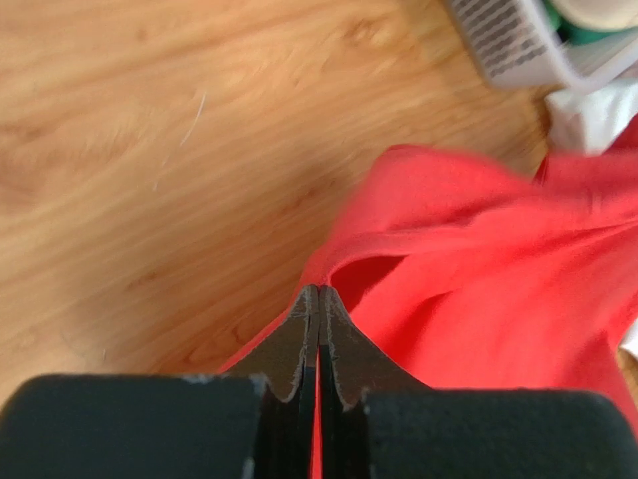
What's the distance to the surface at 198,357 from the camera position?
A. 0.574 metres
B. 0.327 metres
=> B. 0.327 metres
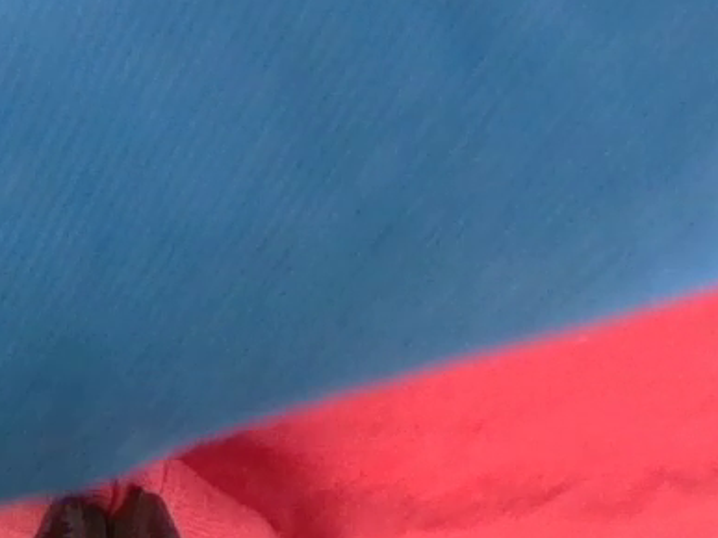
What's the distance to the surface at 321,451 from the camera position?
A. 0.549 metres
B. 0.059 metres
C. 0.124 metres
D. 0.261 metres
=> D. 0.261 metres
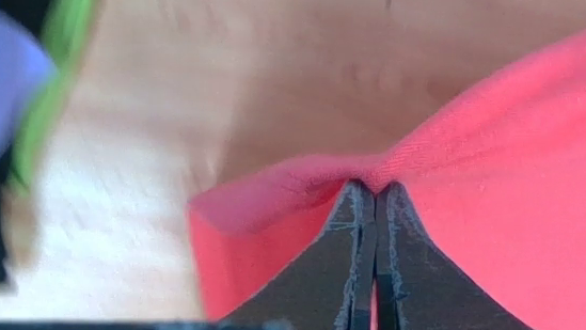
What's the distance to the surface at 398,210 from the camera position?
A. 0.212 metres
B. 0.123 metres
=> B. 0.123 metres
